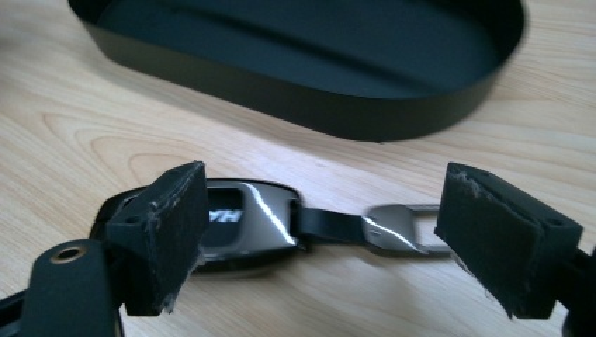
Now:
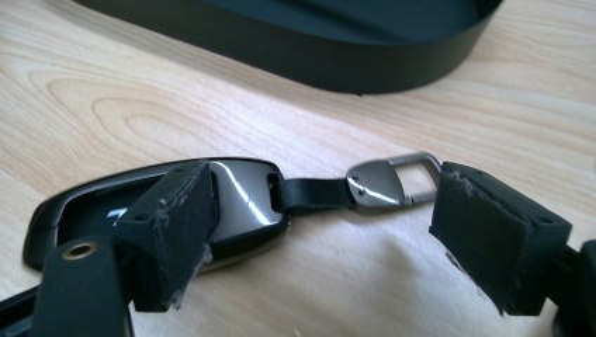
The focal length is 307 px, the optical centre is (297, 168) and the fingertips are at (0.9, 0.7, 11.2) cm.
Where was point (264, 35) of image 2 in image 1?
[285, 92]
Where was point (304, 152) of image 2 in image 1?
[324, 202]
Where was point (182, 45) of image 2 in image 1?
[209, 99]
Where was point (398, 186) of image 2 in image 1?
[415, 232]
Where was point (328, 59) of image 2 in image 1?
[346, 112]
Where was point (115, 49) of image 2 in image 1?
[149, 106]
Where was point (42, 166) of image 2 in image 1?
[85, 222]
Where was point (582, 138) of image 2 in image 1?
out of view
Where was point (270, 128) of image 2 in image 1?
[292, 179]
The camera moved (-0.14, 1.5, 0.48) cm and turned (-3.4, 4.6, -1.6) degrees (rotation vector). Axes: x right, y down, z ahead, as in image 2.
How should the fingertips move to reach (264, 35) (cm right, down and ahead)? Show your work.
Match in image 1: (285, 92)
Lens distortion: small
With the camera's turn undone = (285, 92) rotated by (3.4, -4.6, 1.6) degrees = (262, 71)
Disparity in y = 71 - 35 = 36 px
Pixels from centre = 71 - 168 = -97 px
Depth = (focal length × move down - pixels from centre × move ahead) / disparity = (307 × 1.5 - (-97) × 0.48) / 36 = (460.5 - (-46.56)) / 36 = 507.06 / 36 = 14.1 cm
Right of the camera = (x - centre x) × depth / focal length = (264 - 297) × 14.1 / 307 = -1.5 cm
Down from the camera = (y - centre y) × depth / focal length = (35 - 168) × 14.1 / 307 = -6.1 cm
Offset = (right, down, depth) - fingertips = (-1.5, -6.1, 14.1) - (0.9, 0.7, 11.2) = (-2.4, -6.8, 2.9) cm
Would the fingertips close on that exact spot? no
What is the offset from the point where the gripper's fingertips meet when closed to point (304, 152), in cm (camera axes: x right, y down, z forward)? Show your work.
Match in image 1: (324, 202)
Lens distortion: small
With the camera's turn undone = (324, 202) rotated by (3.4, -4.6, 1.6) degrees = (299, 184)
Disparity in y = 184 - 152 = 32 px
Pixels from centre = 184 - 168 = 16 px
Depth = (focal length × move down - pixels from centre × move ahead) / disparity = (307 × 1.5 - 16 × 0.48) / 32 = (460.5 - 7.68) / 32 = 452.82 / 32 = 14.2 cm
Right of the camera = (x - centre x) × depth / focal length = (304 - 297) × 14.2 / 307 = 0.3 cm
Down from the camera = (y - centre y) × depth / focal length = (152 - 168) × 14.2 / 307 = -0.7 cm
Offset = (right, down, depth) - fingertips = (0.3, -0.7, 14.2) - (0.9, 0.7, 11.2) = (-0.6, -1.4, 3.0) cm
Would the fingertips close on that exact spot? no
